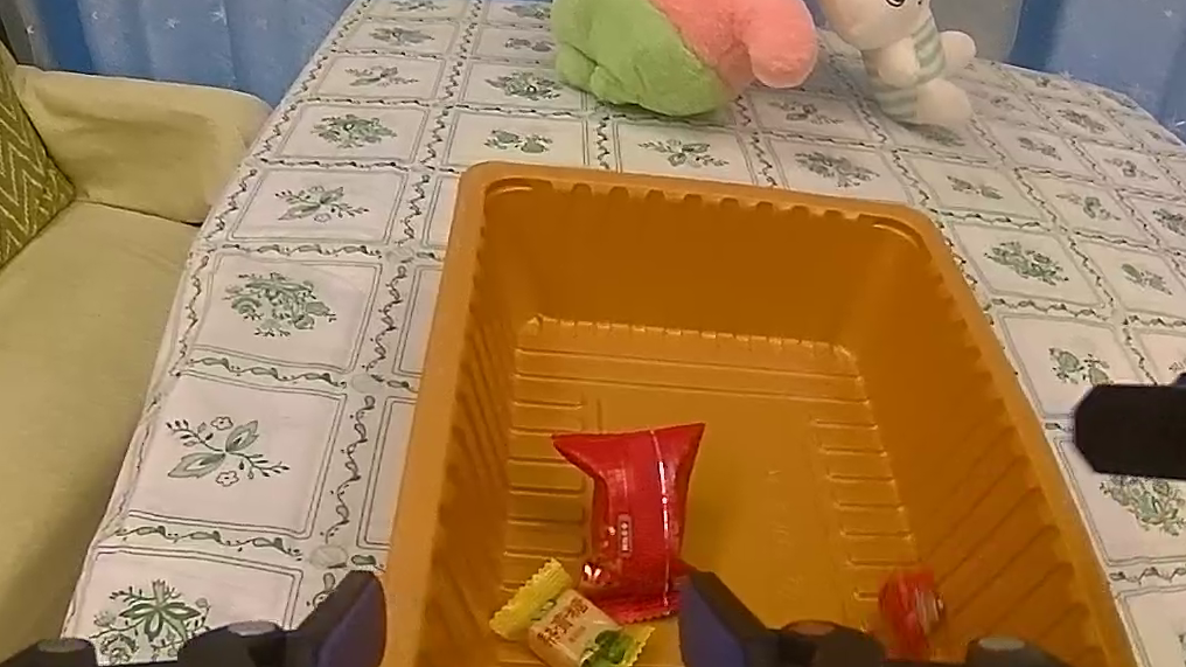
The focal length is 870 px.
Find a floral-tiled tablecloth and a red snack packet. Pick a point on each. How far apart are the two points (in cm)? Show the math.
Floral-tiled tablecloth: pixel (281, 294), depth ~ 39.3 cm
Red snack packet: pixel (637, 511), depth ~ 27.5 cm
Difference across the image ~ 17.1 cm
Depth difference = 39.3 - 27.5 = 11.8 cm
Distance = sqrt(difference across the image**2 + depth difference**2) = sqrt(17.1**2 + 11.8**2) = 20.8 cm
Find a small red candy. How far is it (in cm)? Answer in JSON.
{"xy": [912, 606], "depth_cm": 26.6}
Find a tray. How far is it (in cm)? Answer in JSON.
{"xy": [1005, 388], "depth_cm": 28.6}
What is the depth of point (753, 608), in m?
0.29
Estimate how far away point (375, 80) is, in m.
0.58
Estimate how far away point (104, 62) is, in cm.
112.8
